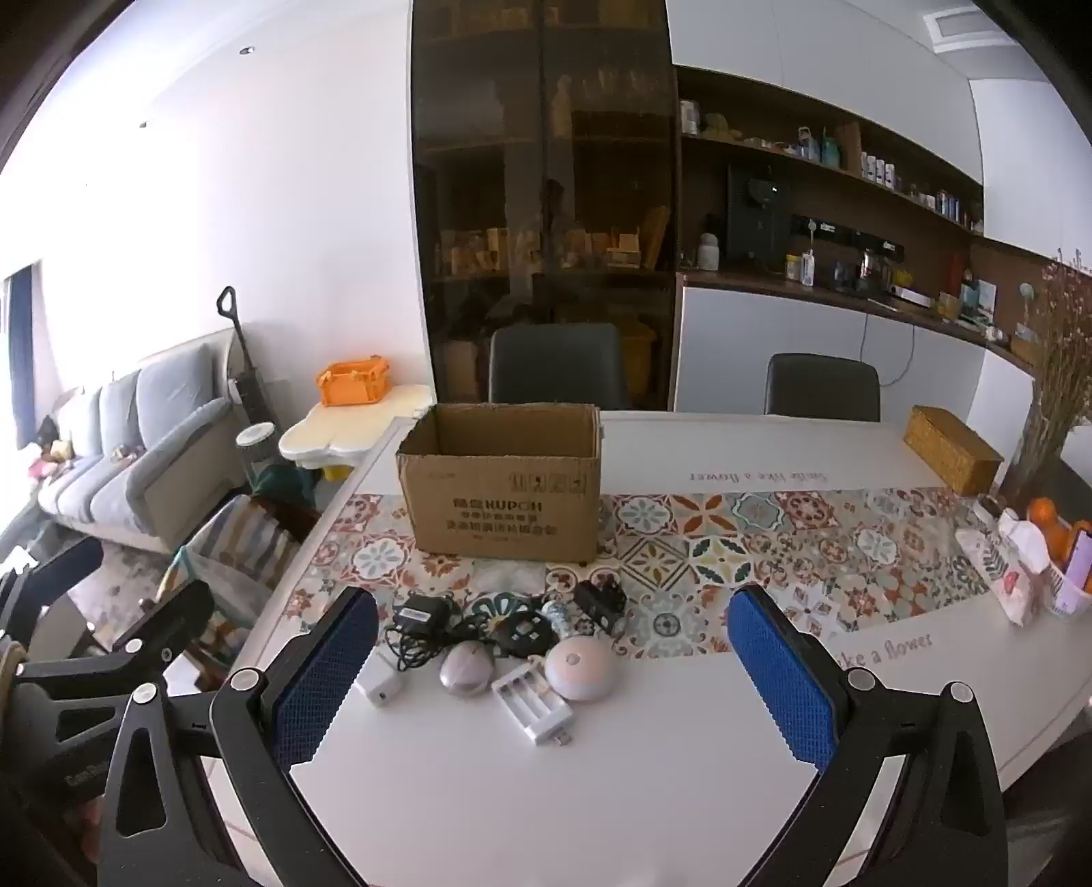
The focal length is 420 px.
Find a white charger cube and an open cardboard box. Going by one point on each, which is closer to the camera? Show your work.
White charger cube: pixel (377, 682), depth ≈ 34.1 cm
Open cardboard box: pixel (503, 490), depth ≈ 46.1 cm
Depths: 34.1 < 46.1
Closer to the camera: white charger cube
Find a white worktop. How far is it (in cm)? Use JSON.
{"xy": [546, 785], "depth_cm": 28.5}
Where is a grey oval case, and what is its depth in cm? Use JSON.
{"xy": [465, 668], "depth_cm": 36.3}
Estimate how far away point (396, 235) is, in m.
1.48
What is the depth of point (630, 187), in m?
1.14
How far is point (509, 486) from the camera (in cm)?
45.8
